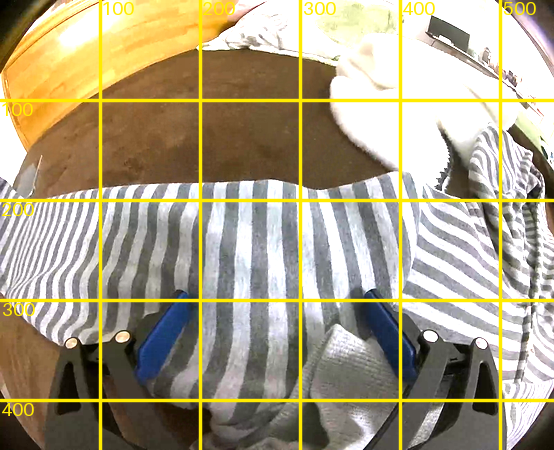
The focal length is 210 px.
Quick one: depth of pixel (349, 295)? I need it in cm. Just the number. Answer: 10.2
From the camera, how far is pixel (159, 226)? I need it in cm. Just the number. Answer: 12.2
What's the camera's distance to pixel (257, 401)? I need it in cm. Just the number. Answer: 7.0
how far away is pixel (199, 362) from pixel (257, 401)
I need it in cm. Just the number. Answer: 3.3
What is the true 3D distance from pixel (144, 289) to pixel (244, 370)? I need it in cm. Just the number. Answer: 7.0
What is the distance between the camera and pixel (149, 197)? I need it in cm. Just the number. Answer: 13.2
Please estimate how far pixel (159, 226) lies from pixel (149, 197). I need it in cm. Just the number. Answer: 2.8
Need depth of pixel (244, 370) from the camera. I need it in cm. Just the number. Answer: 8.0
